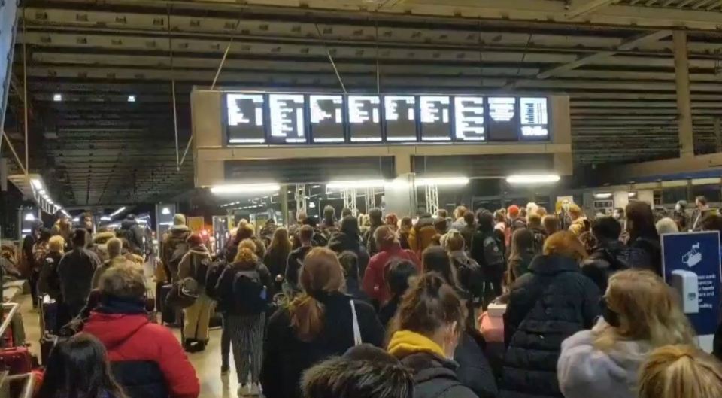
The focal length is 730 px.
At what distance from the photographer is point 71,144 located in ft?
54.3

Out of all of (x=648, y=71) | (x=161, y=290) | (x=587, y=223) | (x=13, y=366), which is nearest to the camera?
(x=13, y=366)

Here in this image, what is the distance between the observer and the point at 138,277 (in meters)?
3.42

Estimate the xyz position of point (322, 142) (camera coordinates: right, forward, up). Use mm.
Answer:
(-380, 7141, 553)

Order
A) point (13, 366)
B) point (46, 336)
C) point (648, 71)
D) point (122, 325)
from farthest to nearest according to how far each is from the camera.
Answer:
point (648, 71), point (46, 336), point (13, 366), point (122, 325)

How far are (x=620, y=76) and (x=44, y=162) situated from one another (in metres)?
12.2

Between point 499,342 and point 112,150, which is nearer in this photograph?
point 499,342

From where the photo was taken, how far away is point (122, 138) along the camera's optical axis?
16047 mm

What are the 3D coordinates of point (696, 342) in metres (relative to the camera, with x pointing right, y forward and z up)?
(1.32, 2.86, -0.56)

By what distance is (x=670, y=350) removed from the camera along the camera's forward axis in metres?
1.73

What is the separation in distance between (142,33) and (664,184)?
1125cm

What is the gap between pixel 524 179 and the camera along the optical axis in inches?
336

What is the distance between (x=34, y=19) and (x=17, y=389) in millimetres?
5018

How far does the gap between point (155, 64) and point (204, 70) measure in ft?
2.89

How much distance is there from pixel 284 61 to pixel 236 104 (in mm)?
4037

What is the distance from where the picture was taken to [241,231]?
8102 millimetres

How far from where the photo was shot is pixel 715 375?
1627mm

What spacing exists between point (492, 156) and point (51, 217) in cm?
3094

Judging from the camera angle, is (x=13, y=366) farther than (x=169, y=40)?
No

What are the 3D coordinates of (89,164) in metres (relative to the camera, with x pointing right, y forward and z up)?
(-7.90, 21.17, 1.01)

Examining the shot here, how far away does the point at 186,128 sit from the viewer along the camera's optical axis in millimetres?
14797

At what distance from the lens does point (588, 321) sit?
3.72 meters
